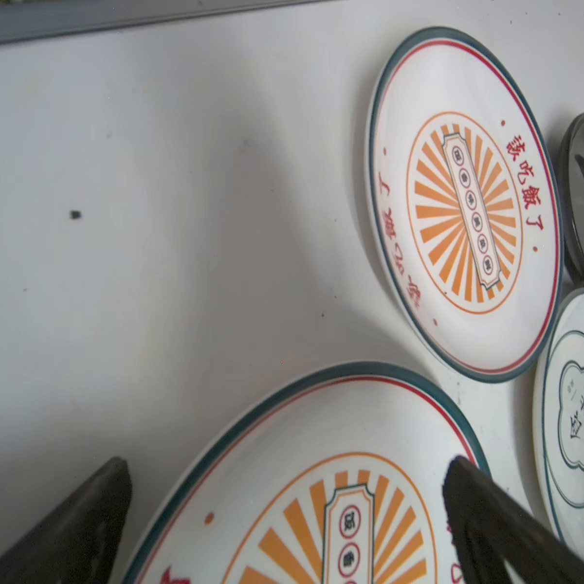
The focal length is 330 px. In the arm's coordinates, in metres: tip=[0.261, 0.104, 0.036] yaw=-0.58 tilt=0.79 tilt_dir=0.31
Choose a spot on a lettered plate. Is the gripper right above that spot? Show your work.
Lettered plate: at (458, 167)
Going straight down, the gripper lands at: (256, 456)
Offset right in the image ≈ 0.130 m
Offset up in the image ≈ 0.125 m
Image right, in the arm's axes = (cos(yaw), sin(yaw)) = (cos(-0.58), sin(-0.58)) = (0.836, -0.548)
Image up, in the arm's axes = (-sin(yaw), cos(yaw)) = (0.548, 0.836)
Move = offset right · image right + offset up · image up = 0.130 · (0.836, -0.548) + 0.125 · (0.548, 0.836) = (0.177, 0.033) m
Goal = tip + move = (0.261, 0.104) + (0.177, 0.033) = (0.438, 0.137) m
Distance to move = √(0.177² + 0.033²) = 0.180 m
Lined up (within 0.02 m)? 0.180 ≥ 0.02, so no
